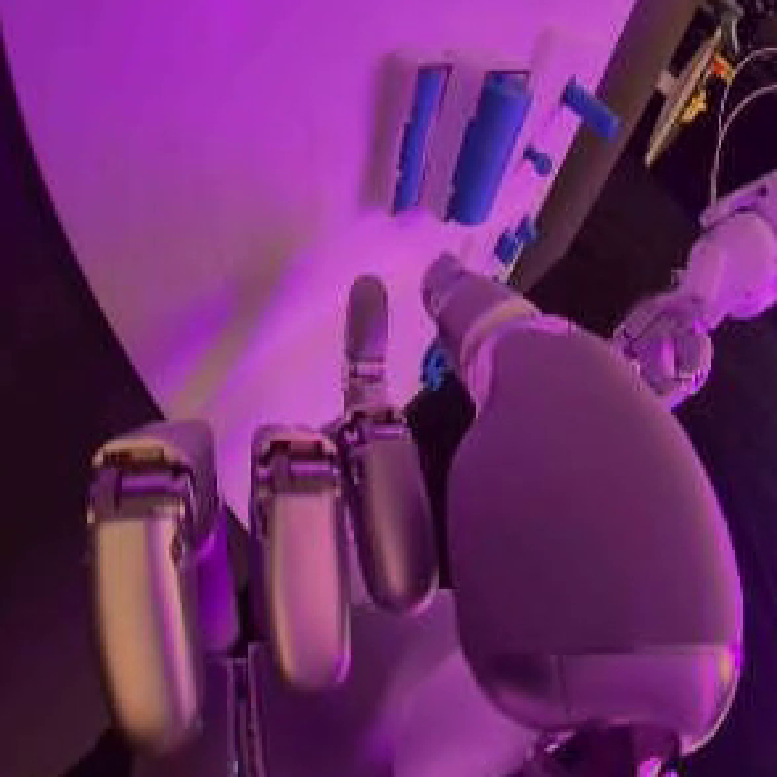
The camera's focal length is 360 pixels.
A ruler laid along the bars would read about 65 millimetres.
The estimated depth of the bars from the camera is 143 millimetres.
